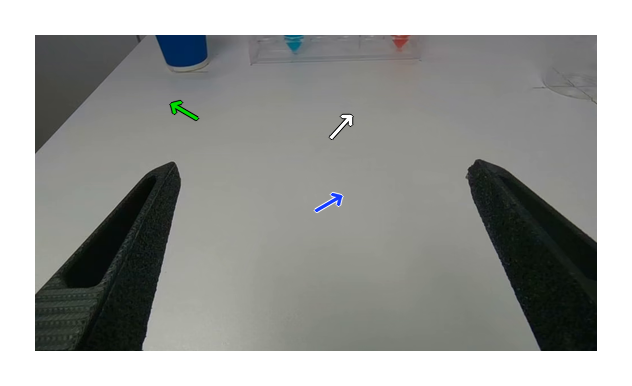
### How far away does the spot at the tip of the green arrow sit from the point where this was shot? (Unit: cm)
43.8

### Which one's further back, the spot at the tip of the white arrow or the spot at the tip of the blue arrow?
spot at the tip of the white arrow

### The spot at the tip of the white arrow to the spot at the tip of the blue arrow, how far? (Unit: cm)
13.1

